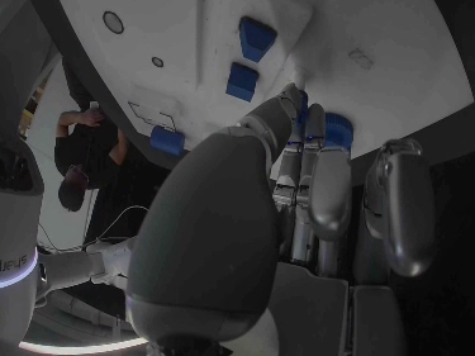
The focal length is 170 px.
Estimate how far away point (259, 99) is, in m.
0.163
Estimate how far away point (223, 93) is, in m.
0.164
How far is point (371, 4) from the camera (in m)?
0.072
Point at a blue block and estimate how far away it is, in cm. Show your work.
Position in the image: (255, 38)
Edges: (244, 56), (261, 23)
Size in pixels = √((261 − 244)² + (56 − 23)²) = 37 px
Real size ≈ 2.1 cm
Distance = focal length × real size ÷ size in pixels = 170 × 2.1 ÷ 37 = 9.6 cm
